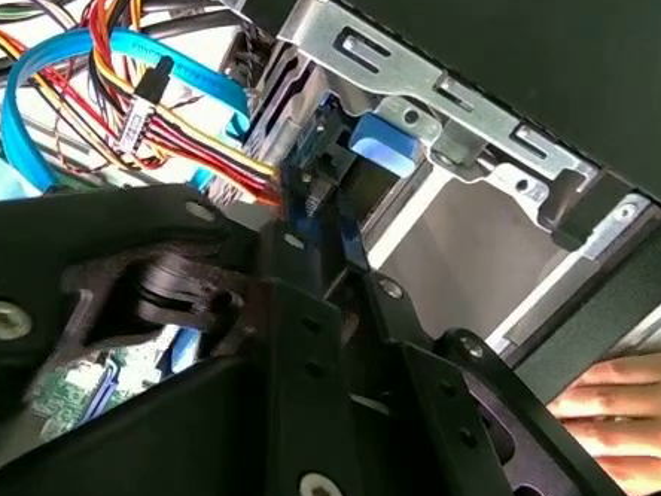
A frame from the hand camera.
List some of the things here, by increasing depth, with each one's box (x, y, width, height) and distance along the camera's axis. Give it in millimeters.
1. blue flat cable: [0, 28, 249, 163], 111 mm
2. blue plastic latch: [350, 113, 70, 64], 140 mm
3. black cable: [141, 9, 102, 30], 210 mm

